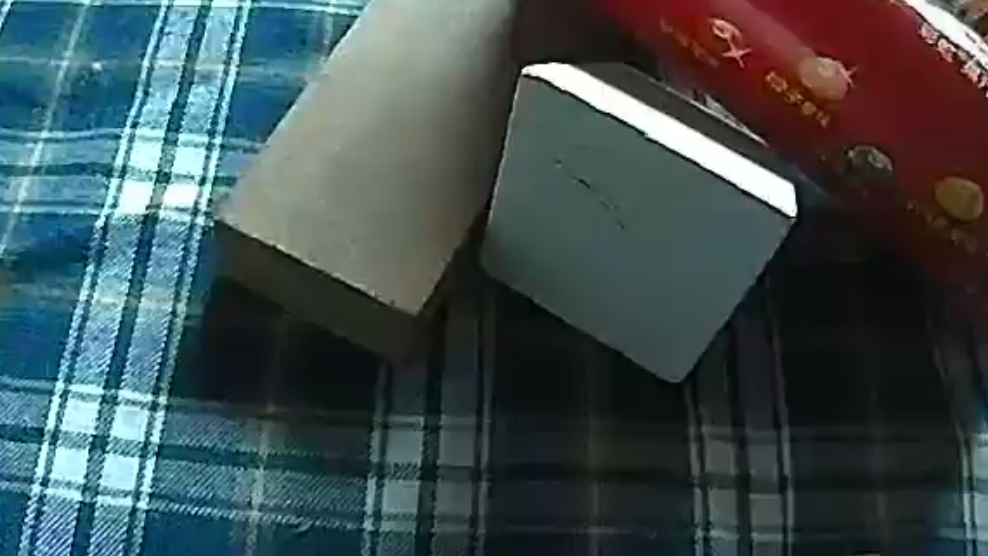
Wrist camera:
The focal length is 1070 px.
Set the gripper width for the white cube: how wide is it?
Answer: 3.2 cm
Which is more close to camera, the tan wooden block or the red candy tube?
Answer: the red candy tube
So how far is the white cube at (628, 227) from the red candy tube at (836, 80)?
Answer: 3.1 cm
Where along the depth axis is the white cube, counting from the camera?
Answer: 11.8 cm
